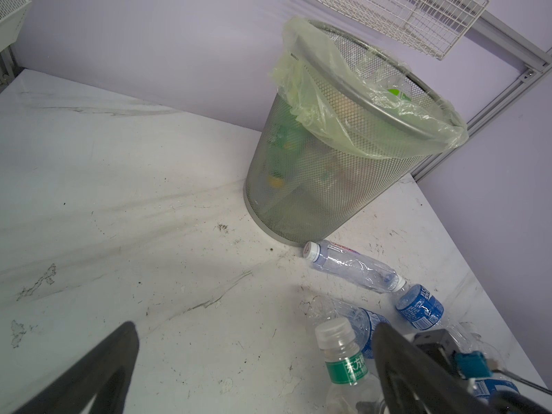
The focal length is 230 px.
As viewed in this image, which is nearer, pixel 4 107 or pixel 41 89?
pixel 4 107

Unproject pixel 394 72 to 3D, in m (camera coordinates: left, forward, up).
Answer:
(-0.206, 0.424, 0.221)

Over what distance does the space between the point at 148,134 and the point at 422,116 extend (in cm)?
47.7

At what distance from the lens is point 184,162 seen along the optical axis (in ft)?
1.537

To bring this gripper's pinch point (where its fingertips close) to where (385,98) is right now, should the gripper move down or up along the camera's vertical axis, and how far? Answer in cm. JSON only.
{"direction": "up", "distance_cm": 14.8}

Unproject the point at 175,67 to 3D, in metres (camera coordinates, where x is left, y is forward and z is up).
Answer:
(0.229, 0.509, 0.296)

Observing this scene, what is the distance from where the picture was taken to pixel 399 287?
1.541ft

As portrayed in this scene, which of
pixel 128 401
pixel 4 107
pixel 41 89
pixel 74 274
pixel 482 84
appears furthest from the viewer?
pixel 482 84

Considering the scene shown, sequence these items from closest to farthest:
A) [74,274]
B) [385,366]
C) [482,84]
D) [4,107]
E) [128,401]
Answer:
[385,366]
[128,401]
[74,274]
[4,107]
[482,84]

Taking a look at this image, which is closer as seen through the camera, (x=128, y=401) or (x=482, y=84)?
(x=128, y=401)

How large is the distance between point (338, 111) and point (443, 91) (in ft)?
2.021

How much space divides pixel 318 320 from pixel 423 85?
16.00 inches

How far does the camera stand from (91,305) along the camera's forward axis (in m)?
0.277

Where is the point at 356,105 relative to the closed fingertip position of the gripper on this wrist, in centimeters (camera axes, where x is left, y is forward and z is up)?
(-9.0, 14.9, 14.6)

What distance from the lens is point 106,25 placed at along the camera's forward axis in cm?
42.9

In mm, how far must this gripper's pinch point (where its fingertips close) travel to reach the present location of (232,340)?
269

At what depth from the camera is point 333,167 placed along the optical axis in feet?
1.024

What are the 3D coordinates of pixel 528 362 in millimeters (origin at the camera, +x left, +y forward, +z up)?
(-553, 567, -319)

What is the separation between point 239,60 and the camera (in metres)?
0.522

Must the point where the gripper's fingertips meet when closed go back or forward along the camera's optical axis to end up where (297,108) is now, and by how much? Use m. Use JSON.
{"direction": "forward", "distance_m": 0.187}

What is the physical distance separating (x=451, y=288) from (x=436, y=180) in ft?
1.373

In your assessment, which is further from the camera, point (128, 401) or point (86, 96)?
point (86, 96)

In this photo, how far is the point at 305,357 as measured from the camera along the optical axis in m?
0.357

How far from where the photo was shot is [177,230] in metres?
0.380

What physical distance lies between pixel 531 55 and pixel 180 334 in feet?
3.153

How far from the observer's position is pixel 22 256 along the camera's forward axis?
0.271m

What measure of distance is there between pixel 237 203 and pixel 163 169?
0.155m
